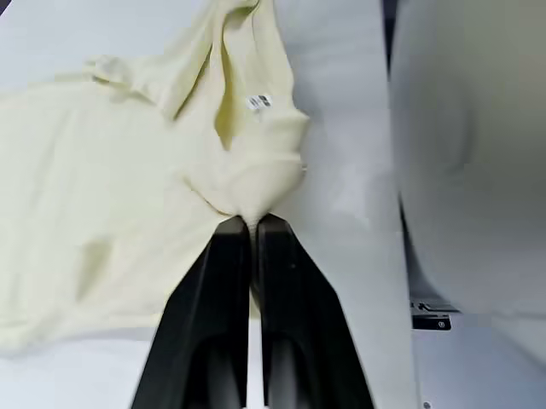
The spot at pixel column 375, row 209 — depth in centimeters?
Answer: 16.0 centimeters
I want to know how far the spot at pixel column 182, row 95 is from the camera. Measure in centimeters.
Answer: 22.7 centimeters
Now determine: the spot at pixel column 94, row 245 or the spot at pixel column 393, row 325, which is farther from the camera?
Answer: the spot at pixel column 94, row 245
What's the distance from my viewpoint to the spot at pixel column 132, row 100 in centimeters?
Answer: 25.3 centimeters
